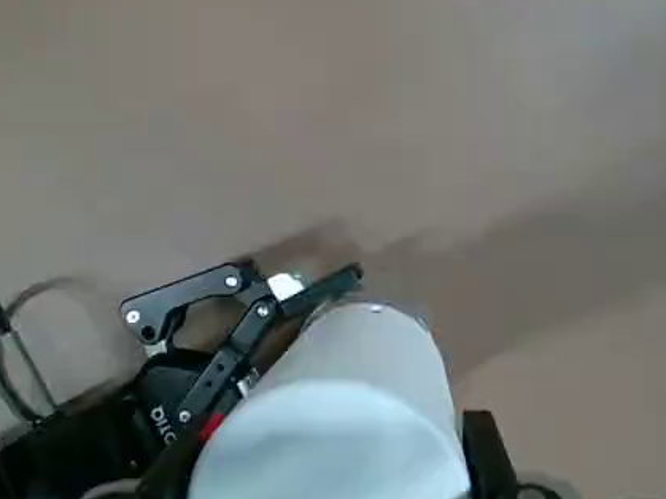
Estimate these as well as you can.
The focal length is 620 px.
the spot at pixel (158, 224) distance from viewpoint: 34.4 cm
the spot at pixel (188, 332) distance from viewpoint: 34.0 cm
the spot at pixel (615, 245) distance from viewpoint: 30.8 cm
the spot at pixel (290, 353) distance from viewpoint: 15.4 cm
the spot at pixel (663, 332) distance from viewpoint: 30.9 cm
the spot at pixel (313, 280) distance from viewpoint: 33.4 cm
